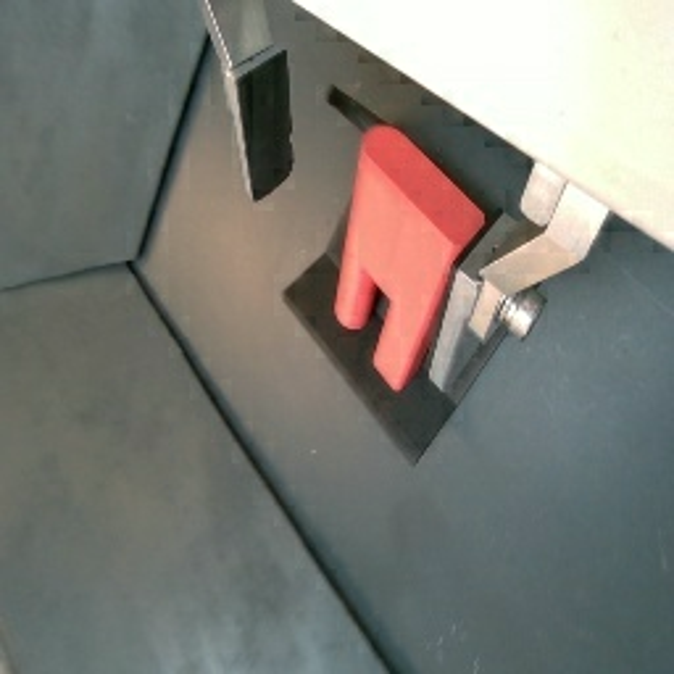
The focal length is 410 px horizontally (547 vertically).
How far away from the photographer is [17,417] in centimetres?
36.0

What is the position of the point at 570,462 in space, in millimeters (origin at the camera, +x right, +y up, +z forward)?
(137, -53, 232)

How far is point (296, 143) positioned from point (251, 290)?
0.10 meters

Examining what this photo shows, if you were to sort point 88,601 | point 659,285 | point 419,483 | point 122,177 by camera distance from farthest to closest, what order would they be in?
point 122,177, point 88,601, point 419,483, point 659,285

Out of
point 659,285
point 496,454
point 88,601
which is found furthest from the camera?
point 88,601

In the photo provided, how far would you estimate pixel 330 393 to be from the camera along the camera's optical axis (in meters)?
0.31

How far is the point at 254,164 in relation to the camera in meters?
0.15

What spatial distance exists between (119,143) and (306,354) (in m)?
0.22

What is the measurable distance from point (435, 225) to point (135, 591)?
0.984 ft

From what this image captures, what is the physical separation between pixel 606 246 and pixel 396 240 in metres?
0.12

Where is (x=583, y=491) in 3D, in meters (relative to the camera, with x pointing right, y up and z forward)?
(0.143, -0.065, 0.230)

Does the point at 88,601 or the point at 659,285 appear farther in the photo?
the point at 88,601

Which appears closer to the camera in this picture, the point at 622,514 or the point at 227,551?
the point at 622,514

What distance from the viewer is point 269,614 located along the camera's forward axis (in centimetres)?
30.7

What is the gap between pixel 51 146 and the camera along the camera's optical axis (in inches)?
13.94

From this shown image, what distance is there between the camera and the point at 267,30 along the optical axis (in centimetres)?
13.9

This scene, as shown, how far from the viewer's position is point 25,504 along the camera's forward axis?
335 millimetres

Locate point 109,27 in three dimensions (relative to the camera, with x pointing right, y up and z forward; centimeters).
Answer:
(-17.4, 18.3, 32.1)

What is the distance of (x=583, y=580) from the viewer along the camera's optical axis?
0.23 m

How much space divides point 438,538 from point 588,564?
8.7 cm

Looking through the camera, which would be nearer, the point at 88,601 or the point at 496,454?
the point at 496,454

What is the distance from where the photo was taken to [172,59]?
1.095 feet

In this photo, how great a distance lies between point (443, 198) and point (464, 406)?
117 millimetres
